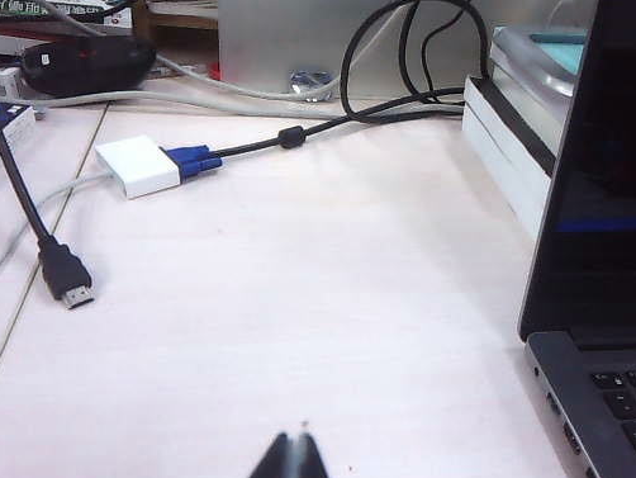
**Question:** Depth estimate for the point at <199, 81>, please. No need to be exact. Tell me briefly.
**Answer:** About 57 cm.

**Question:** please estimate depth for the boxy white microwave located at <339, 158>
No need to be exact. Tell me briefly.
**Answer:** I can't see the boxy white microwave here.

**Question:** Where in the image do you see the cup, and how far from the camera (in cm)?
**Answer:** No cup in view, so I can't say.

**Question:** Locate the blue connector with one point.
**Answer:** <193, 161>

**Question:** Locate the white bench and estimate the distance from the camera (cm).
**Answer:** <313, 298>, 33 cm

